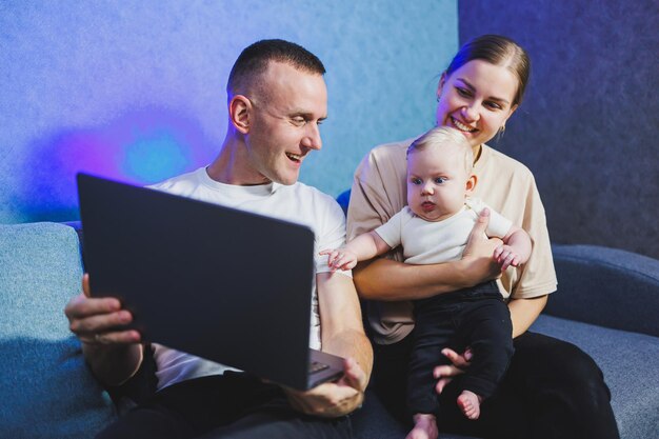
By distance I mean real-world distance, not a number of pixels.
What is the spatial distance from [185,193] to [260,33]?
2.49ft

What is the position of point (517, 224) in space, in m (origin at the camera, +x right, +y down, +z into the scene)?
(0.49, 0.01, 1.69)

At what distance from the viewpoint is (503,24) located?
2607mm

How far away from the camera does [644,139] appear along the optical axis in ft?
7.45

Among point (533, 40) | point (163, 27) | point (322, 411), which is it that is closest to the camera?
point (322, 411)

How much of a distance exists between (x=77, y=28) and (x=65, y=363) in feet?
2.91

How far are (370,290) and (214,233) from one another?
653mm

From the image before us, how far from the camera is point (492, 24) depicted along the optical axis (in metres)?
2.64

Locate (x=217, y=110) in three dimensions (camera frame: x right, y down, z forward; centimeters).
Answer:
(-35, -34, 203)

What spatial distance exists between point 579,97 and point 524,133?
10.6 inches

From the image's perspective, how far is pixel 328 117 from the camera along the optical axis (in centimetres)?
231

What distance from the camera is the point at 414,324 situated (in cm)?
162

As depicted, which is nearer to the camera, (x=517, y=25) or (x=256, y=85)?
(x=256, y=85)

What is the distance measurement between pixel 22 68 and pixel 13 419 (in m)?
0.87

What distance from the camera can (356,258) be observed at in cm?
154

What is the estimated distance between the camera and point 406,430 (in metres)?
1.48

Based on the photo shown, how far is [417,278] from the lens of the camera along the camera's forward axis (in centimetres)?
152

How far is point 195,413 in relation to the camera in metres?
1.29

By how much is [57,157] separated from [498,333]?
121 centimetres

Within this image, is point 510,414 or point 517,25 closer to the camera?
point 510,414

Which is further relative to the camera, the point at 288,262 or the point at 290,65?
the point at 290,65

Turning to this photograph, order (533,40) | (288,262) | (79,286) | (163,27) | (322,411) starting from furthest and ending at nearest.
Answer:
(533,40) → (163,27) → (79,286) → (322,411) → (288,262)

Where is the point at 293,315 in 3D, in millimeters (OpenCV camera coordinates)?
(-55, 145, 980)
